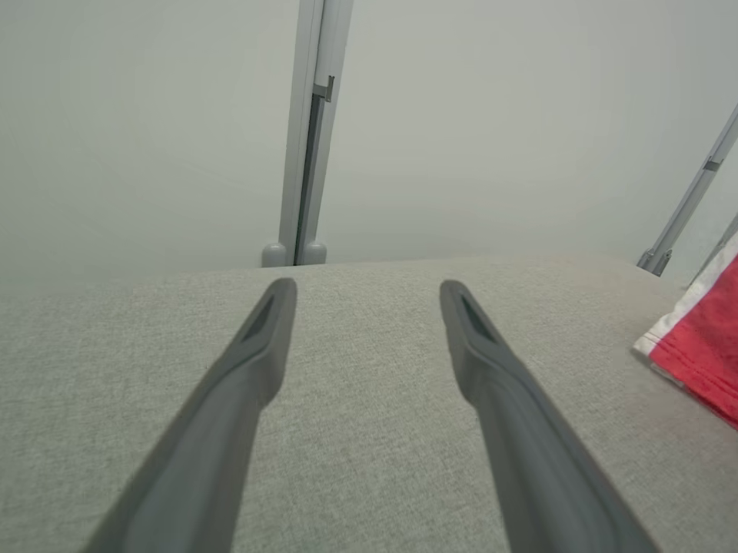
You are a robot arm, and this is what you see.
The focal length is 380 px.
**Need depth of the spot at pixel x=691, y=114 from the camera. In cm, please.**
80.6 cm

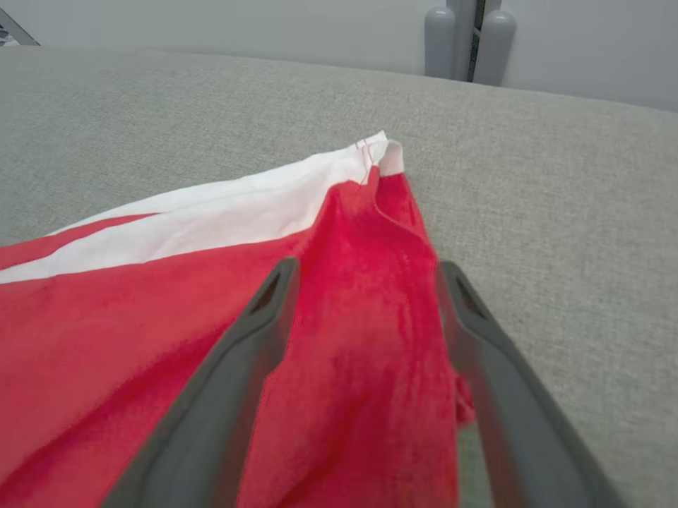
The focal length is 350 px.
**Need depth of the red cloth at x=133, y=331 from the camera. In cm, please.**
14.6 cm

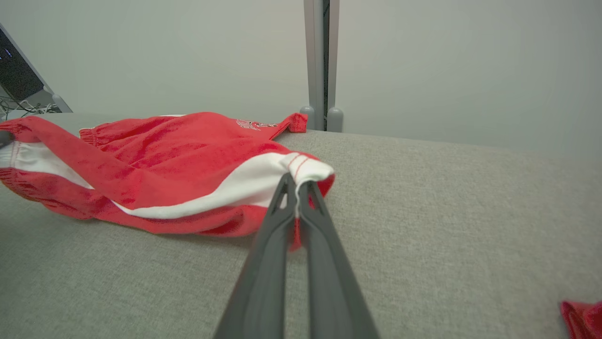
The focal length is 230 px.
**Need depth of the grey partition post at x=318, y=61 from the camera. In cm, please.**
50.3 cm

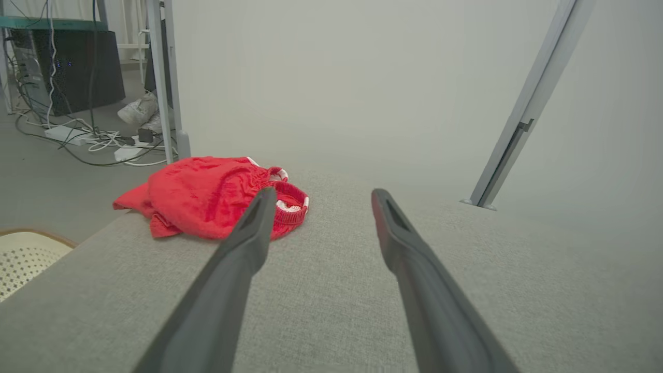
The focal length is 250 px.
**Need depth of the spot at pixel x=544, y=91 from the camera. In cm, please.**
60.0 cm

